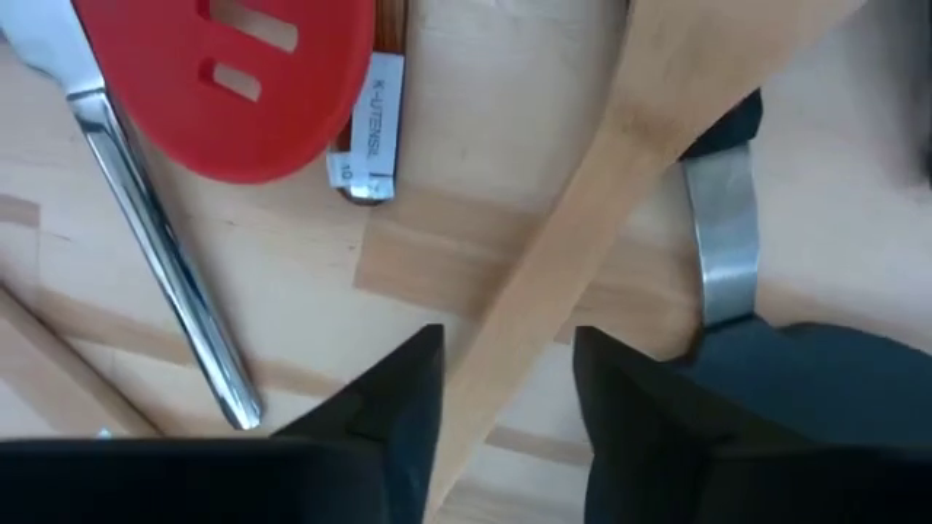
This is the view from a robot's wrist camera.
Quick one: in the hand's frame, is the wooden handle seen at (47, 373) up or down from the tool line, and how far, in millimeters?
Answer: down 33 millimeters
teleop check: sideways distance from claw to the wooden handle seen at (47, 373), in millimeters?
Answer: left 149 millimeters
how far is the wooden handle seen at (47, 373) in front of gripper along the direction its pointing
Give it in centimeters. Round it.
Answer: 4 centimeters
